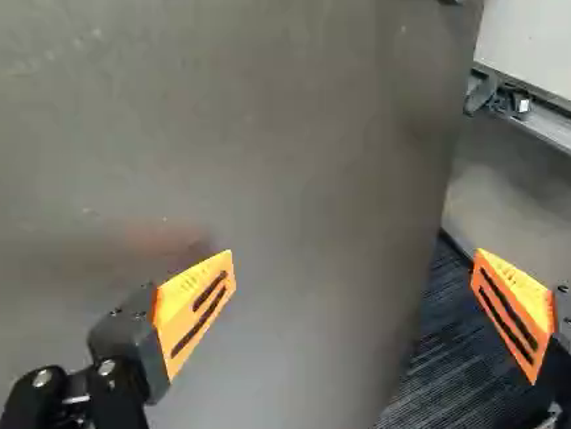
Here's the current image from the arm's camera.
[INFO] camera-to-point <501, 244> distance: 38 inches.
[INFO] 3D dist point <546, 238> to point <499, 159>: 11 inches.
[INFO] point <501, 244> to point <427, 370> straight line: 19 inches.
